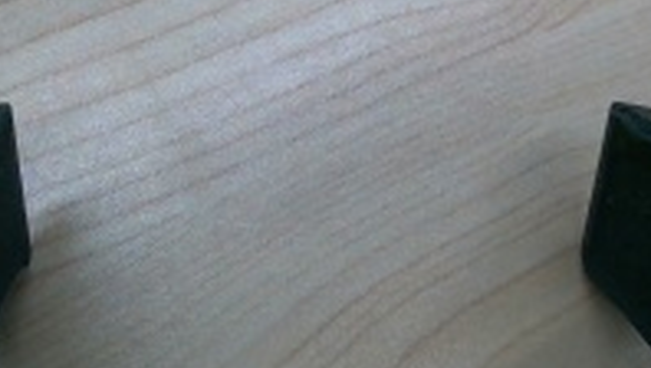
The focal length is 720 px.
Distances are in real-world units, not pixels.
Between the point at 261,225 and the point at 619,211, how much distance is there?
0.047 metres

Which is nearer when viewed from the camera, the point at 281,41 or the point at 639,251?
the point at 639,251

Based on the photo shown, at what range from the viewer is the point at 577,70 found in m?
0.119

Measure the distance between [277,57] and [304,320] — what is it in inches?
1.67

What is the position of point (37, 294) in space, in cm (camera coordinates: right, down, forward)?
(-4.0, 1.5, 9.6)

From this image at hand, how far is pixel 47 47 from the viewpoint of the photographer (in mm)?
111

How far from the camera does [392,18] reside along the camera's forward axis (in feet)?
0.392

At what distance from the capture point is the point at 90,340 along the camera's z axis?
94 mm

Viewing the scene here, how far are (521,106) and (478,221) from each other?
2.1cm

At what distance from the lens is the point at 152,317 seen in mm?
97

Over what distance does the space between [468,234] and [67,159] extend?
60 mm

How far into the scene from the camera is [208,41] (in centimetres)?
11.4

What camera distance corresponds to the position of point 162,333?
0.314ft

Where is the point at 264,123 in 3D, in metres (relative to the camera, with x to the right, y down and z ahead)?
(-0.010, -0.009, 0.110)

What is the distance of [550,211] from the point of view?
10.8cm

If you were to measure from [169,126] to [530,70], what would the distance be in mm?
58

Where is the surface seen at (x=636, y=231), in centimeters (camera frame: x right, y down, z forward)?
(3.5, 0.5, 8.3)

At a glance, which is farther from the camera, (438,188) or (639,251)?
(438,188)

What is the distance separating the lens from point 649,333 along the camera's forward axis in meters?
0.083
